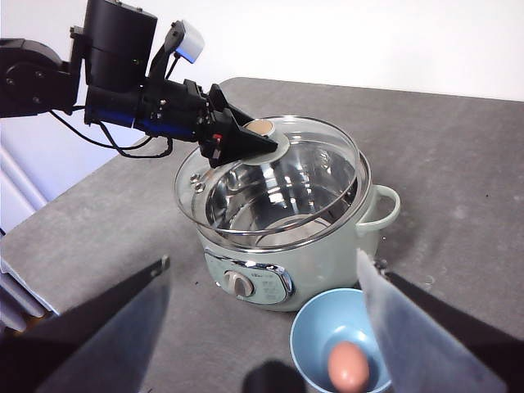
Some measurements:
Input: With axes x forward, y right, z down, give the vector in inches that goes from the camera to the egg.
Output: (15.0, 3.3, 6.9)
